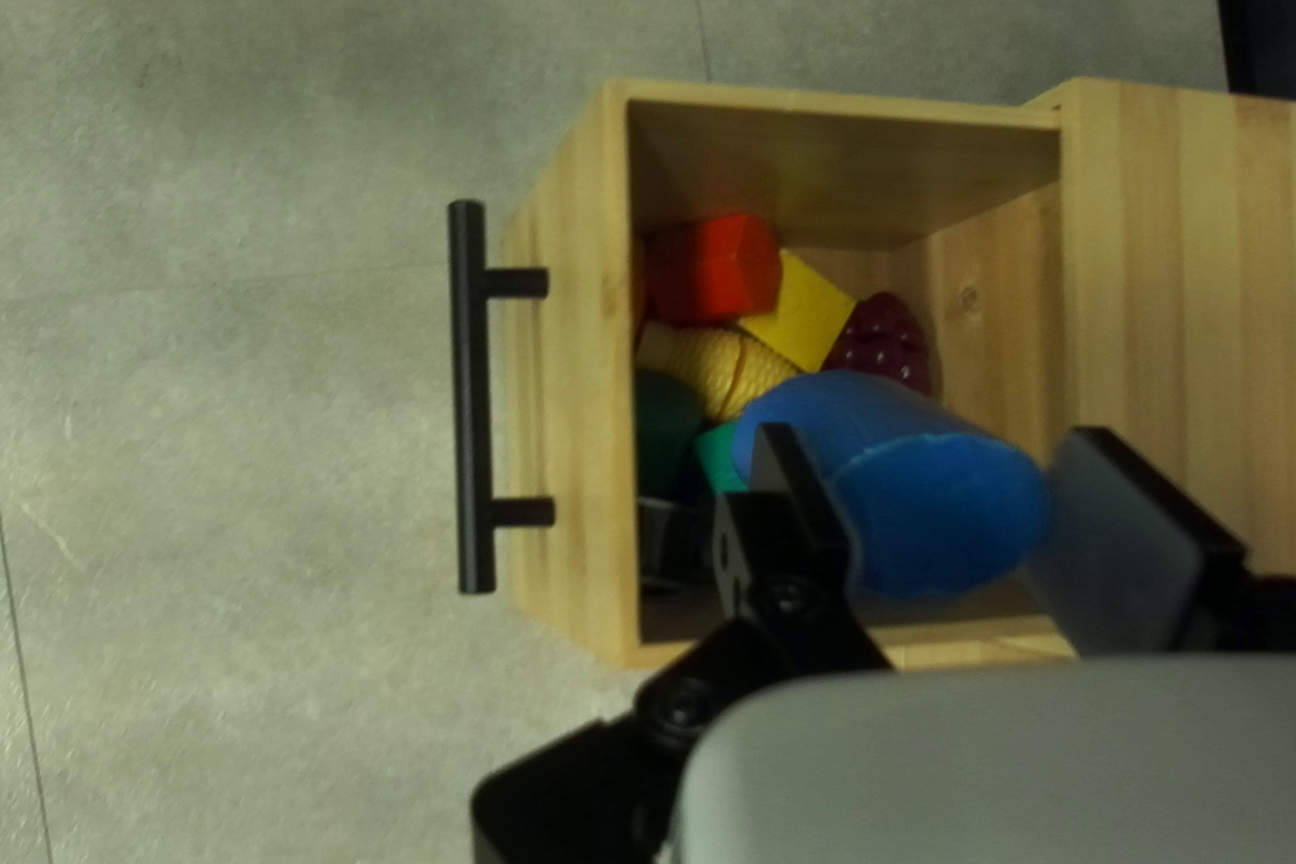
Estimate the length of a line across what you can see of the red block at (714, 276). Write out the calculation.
Physical span ≈ 3.9 cm
Edges: (705, 221), (722, 322)
Span in the image = √((722 - 705)² + (322 - 221)²) = 102 px
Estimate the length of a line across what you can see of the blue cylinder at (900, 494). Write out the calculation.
Physical span ≈ 5.7 cm
Edges: (745, 408), (1020, 561)
Span in the image = √((1020 - 745)² + (561 - 408)²) = 315 px
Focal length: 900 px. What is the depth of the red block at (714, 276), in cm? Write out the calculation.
Distance from the camera = focal length · physical span / span in the image = 900 · 3.9 / 102 = 34.4 cm
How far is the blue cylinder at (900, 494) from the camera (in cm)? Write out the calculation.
Distance from the camera = focal length · physical span / span in the image = 900 · 5.7 / 315 = 16.3 cm
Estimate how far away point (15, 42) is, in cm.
33.8
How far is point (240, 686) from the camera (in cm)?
34.9
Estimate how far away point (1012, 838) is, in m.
0.066
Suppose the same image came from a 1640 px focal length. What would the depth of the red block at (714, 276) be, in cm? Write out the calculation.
Distance from the camera = focal length · physical span / span in the image = 1640 · 3.9 / 102 = 62.7 cm
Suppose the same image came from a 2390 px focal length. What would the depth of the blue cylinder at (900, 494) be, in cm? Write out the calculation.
Distance from the camera = focal length · physical span / span in the image = 2390 · 5.7 / 315 = 43.2 cm
